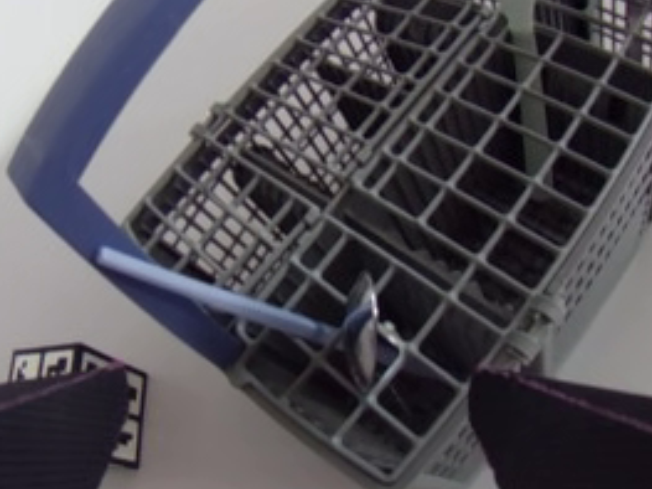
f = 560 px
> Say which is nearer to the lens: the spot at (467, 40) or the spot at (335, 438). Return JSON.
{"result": "spot at (335, 438)"}
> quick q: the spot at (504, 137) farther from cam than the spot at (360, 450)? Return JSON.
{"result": true}
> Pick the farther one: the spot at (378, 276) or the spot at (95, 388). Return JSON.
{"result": "spot at (378, 276)"}
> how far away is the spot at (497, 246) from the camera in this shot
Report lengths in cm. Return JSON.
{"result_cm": 15.0}
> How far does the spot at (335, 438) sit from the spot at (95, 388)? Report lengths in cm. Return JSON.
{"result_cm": 7.2}
